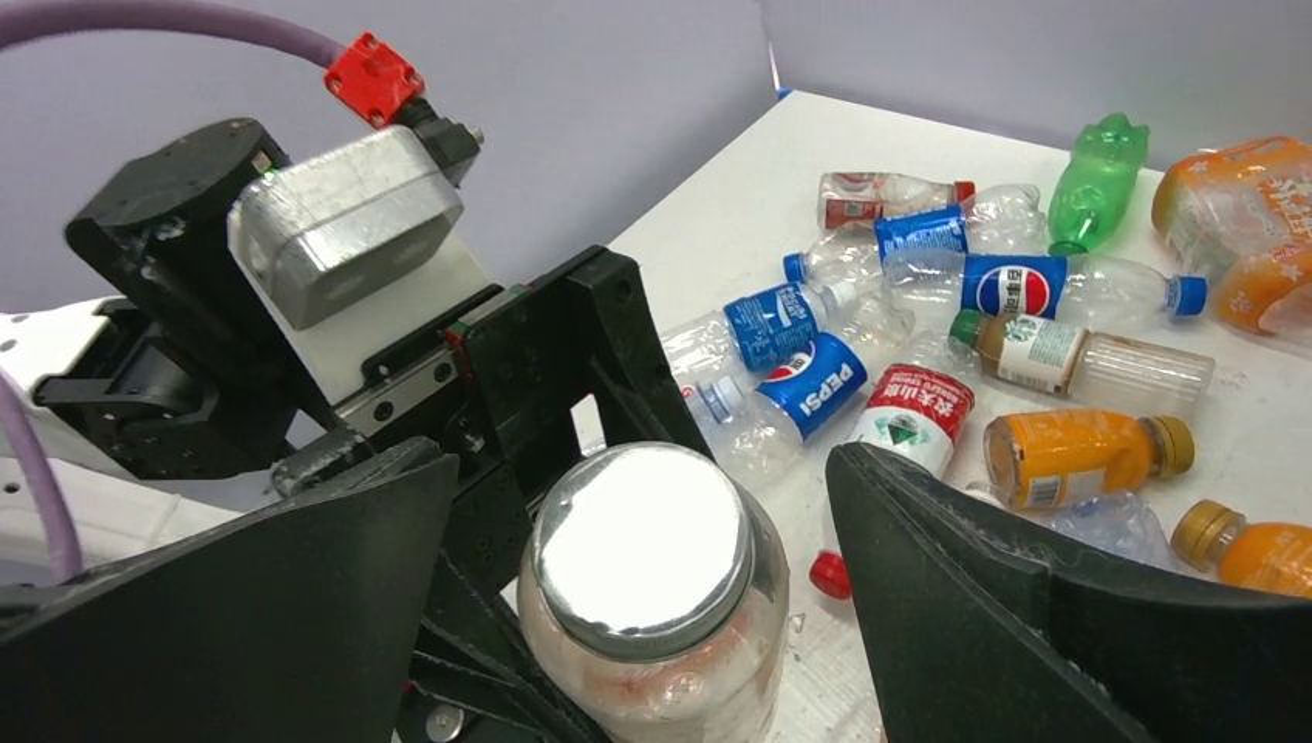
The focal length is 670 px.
Is the blue label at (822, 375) narrower than 4 centimetres or not? Yes or no?
=> no
What should the robot do to move the blue label at (822, 375) to where the blue-labelled bottle at (758, 421) is? Give the distances along the camera's left/right, up/down and forward/back. Answer in centimetres.
=> left: 4.8, down: 3.8, forward: 1.5
